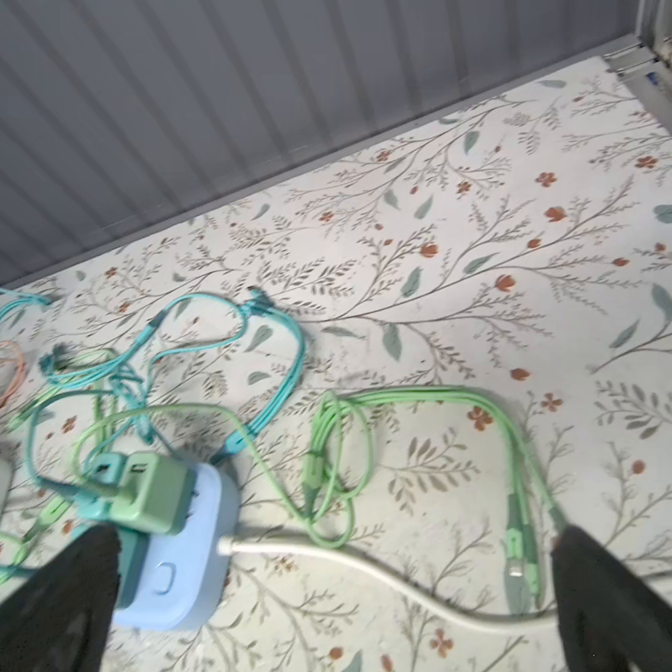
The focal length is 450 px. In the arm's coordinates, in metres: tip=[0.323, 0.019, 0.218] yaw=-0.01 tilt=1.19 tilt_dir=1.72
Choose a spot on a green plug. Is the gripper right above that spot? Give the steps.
Green plug: pixel (156, 493)
Spot straight below the gripper: (468, 637)
Gap right in the picture ≈ -0.178 m
Gap up in the picture ≈ 0.072 m
Picture right, in the arm's axes = (cos(yaw), sin(yaw)) = (cos(-0.01), sin(-0.01)) = (1.000, -0.010)
Picture up, in the arm's axes = (-sin(yaw), cos(yaw)) = (0.010, 1.000)
Move = gap right × picture right + gap up × picture up = -0.178 × (1.000, -0.010) + 0.072 × (0.010, 1.000) = (-0.177, 0.074) m
New position = tip + move = (0.323, 0.019) + (-0.177, 0.074) = (0.146, 0.093) m
Length of the move = √((-0.177)² + 0.074²) = 0.192 m
Lined up (within 0.02 m)? 0.192 ≥ 0.02, so no
